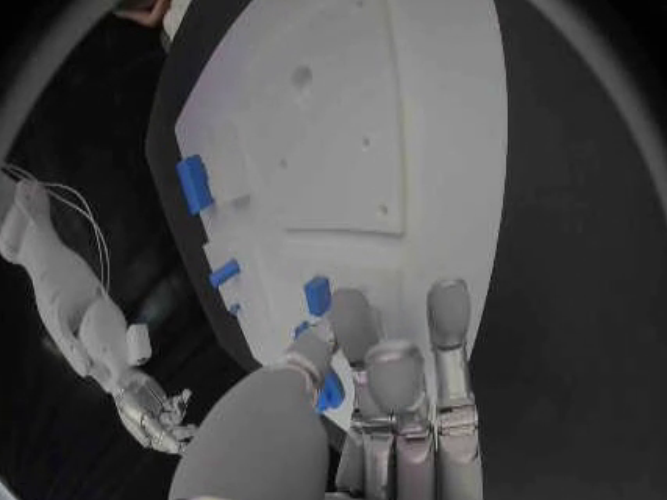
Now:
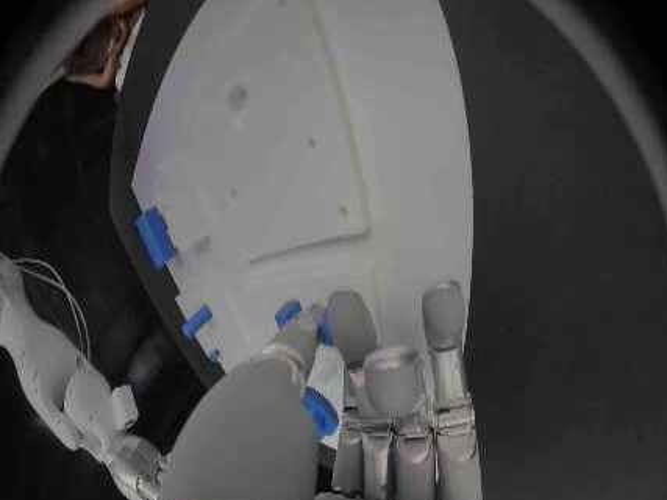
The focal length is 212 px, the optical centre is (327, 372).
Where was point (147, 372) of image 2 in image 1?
[161, 310]
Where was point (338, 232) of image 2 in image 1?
[376, 227]
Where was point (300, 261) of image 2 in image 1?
[336, 243]
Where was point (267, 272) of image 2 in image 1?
[302, 244]
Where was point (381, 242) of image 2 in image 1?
[413, 247]
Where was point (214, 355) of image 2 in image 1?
[234, 309]
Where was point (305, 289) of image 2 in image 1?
[336, 270]
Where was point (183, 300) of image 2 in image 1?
[211, 250]
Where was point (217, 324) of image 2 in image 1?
[243, 280]
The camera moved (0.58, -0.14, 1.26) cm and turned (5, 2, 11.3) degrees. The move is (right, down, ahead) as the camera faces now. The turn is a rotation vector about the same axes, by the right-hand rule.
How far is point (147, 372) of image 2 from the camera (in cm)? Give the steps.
Same point in image 1: (161, 310)
Lens distortion: too large to triangulate
Depth ~ 73.2 cm
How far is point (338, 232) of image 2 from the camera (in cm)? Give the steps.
Same point in image 1: (376, 227)
Lens distortion: too large to triangulate
Depth ~ 9.9 cm
